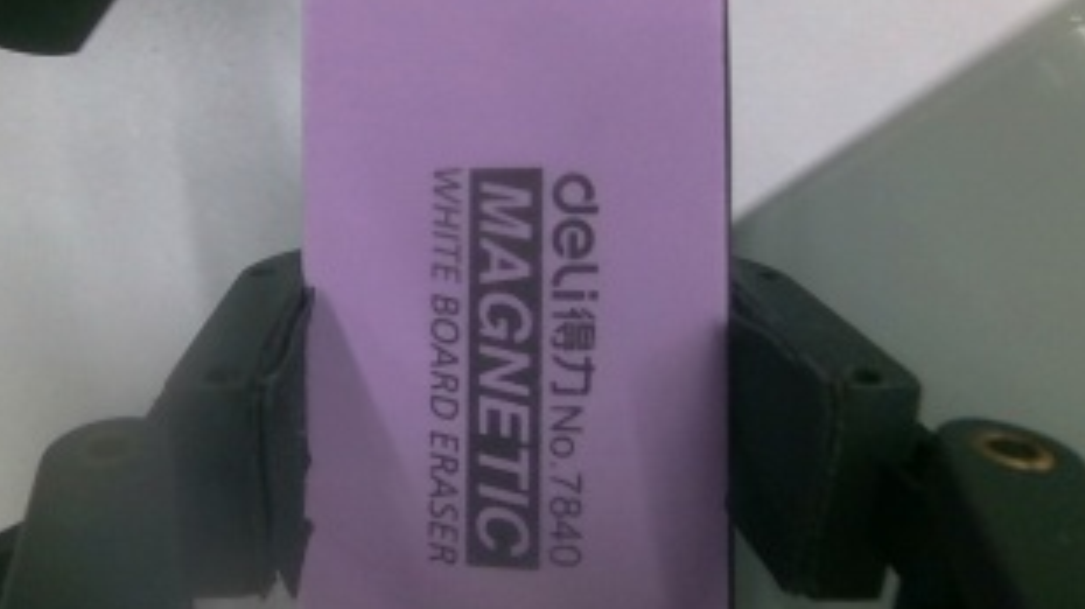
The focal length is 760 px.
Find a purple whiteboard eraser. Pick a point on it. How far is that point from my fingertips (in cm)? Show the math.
Where the fingertips would meet: pixel (496, 306), depth: about 11.2 cm
Purple whiteboard eraser: pixel (516, 26), depth: about 7.7 cm
Ahead = object depth - fingertip depth = 7.7 - 11.2 = -3.5 cm
Right of the fingertips: about -0.1 cm
Down from the fingertips: about -3.0 cm
Distance = sqrt(ahead^2 + right^2 + down^2) = sqrt((-3.5)^2 + (-0.1)^2 + (-3.0)^2) = 4.6 cm
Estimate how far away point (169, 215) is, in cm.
15.0
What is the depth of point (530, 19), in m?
0.076
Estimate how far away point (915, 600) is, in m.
0.063
